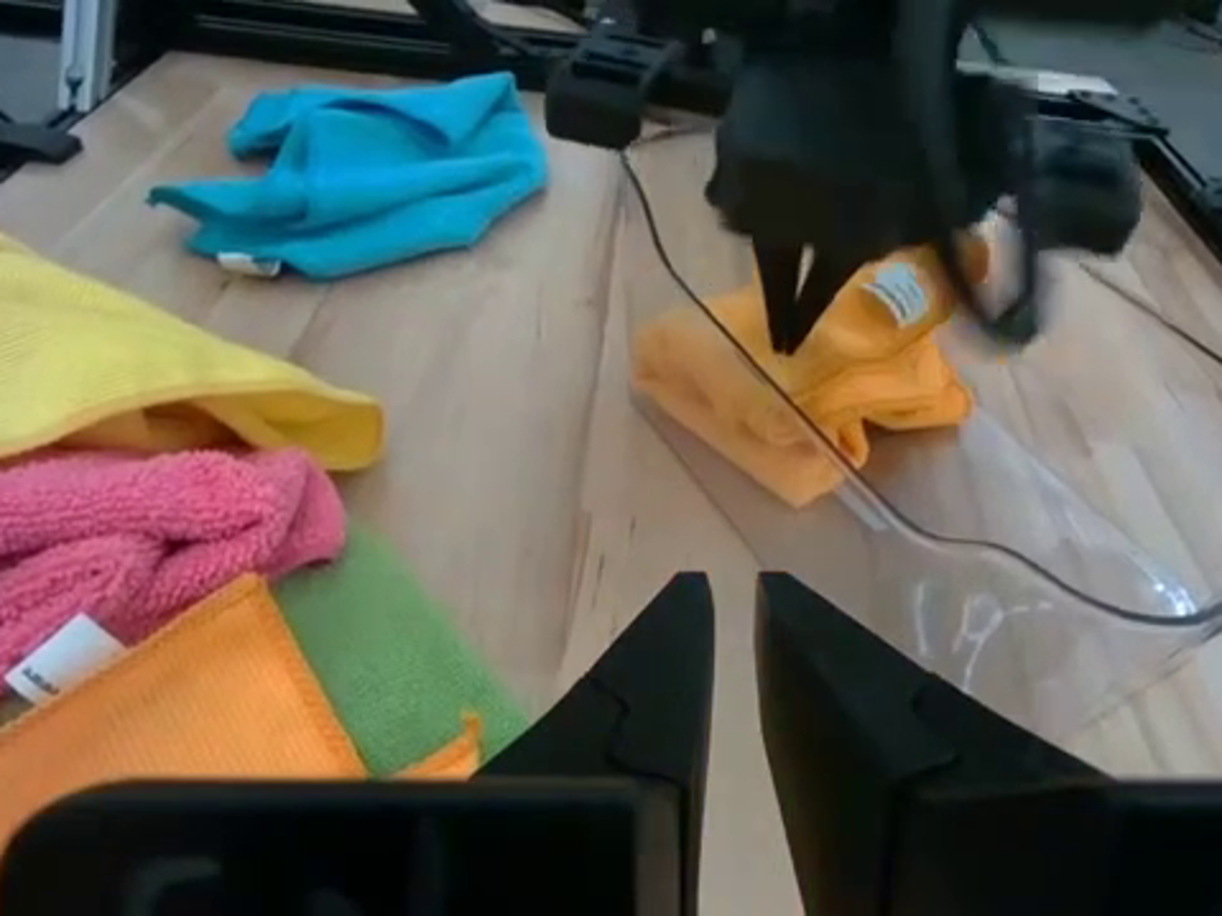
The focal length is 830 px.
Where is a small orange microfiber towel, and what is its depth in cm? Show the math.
Pixel: (866, 371)
Endpoints: (686, 425), (934, 340)
Apparent size = sqrt((934 - 686)^2 + (425 - 340)^2) = 262 px
Physical size ≈ 11.4 cm
Depth = focal length * physical size / apparent size = 830 * 11.4 / 262 = 36.1 cm
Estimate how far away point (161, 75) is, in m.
0.556
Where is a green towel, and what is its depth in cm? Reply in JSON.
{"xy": [401, 674], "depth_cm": 24.1}
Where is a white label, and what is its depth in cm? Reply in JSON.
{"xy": [85, 646], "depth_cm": 19.6}
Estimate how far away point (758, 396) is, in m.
0.325
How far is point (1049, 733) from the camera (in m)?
0.277
